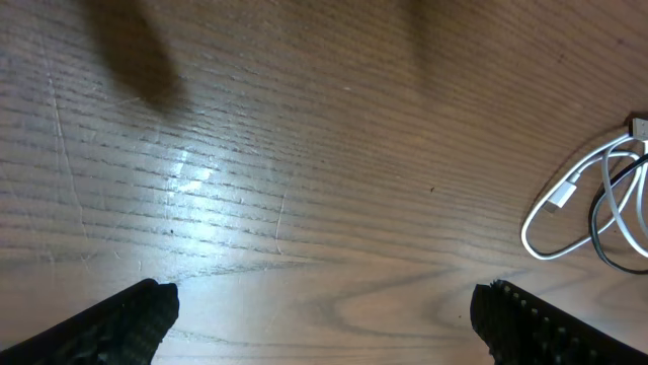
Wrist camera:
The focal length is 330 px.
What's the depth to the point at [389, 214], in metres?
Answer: approximately 0.187 m
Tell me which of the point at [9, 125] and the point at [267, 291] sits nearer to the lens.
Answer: the point at [9, 125]
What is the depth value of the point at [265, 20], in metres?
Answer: approximately 0.117 m
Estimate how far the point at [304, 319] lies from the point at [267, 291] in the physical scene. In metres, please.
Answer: approximately 0.041 m
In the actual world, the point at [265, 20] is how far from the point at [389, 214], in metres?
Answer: approximately 0.118 m
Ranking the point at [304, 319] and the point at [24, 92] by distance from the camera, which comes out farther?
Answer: the point at [304, 319]
